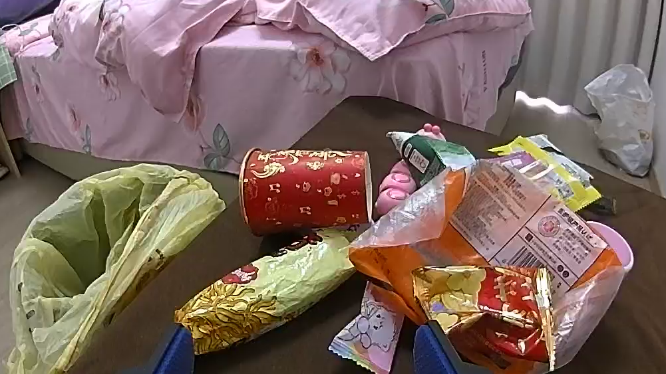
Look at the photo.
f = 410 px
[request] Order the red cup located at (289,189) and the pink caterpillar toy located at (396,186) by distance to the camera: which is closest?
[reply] Closer: the red cup
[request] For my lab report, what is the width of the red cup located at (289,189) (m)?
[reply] roughly 0.054 m
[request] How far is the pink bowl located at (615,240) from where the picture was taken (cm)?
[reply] Around 22.4 cm.
